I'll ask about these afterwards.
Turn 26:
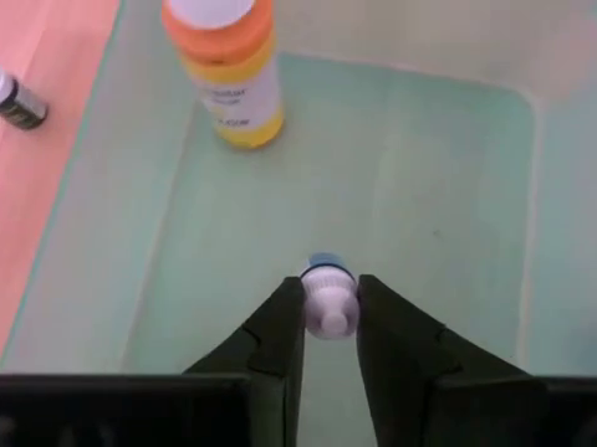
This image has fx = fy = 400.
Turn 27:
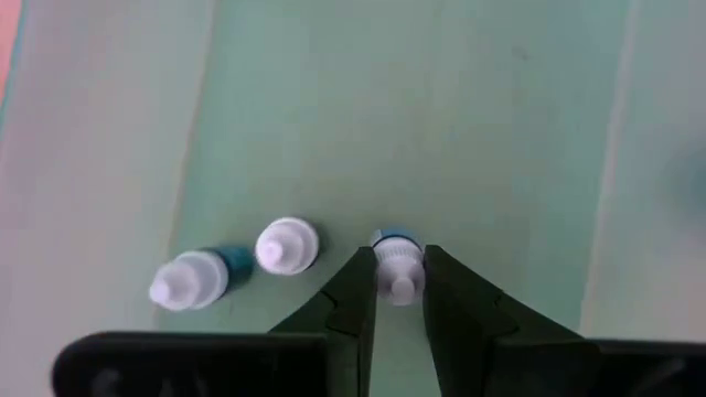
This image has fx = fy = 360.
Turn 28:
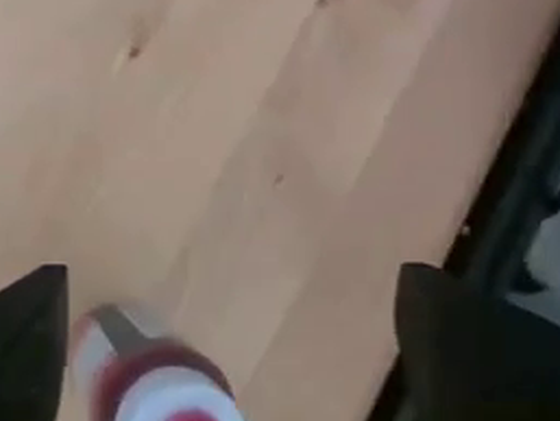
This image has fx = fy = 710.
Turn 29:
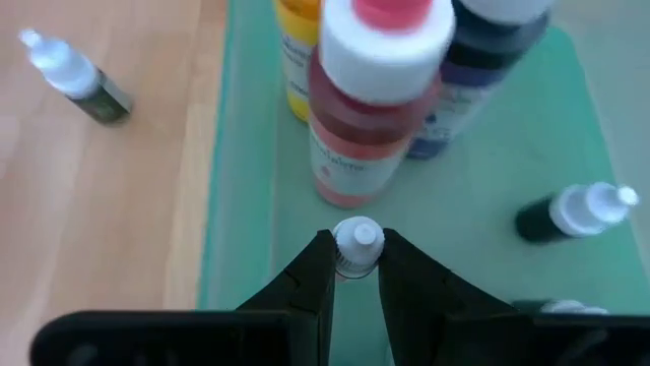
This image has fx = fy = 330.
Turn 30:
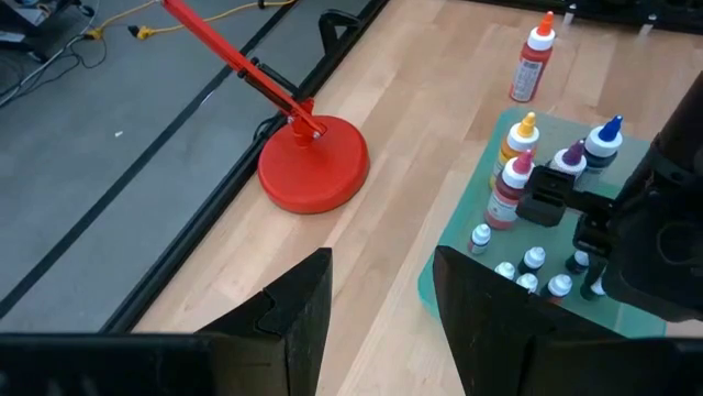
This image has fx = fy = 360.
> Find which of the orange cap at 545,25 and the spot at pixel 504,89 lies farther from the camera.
spot at pixel 504,89
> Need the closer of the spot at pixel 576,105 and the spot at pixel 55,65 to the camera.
spot at pixel 576,105
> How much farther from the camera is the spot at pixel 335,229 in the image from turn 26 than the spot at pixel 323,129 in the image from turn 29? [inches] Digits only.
3.8
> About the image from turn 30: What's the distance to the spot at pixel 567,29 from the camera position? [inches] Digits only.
22.3
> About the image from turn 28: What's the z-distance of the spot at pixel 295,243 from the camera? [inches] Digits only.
10.5
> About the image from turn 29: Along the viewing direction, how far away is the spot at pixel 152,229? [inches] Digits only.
5.8
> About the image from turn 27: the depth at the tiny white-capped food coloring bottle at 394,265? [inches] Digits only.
3.9
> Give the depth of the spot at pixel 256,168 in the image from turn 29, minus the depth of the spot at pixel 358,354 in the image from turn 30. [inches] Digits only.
-7.9
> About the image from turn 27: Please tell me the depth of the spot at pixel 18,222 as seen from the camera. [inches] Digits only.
5.8
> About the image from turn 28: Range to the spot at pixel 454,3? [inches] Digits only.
11.5
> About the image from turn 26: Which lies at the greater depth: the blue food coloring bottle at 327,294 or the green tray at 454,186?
green tray
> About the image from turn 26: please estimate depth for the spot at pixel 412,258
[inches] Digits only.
7.2
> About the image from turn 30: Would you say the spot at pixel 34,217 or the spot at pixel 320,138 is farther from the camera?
spot at pixel 34,217
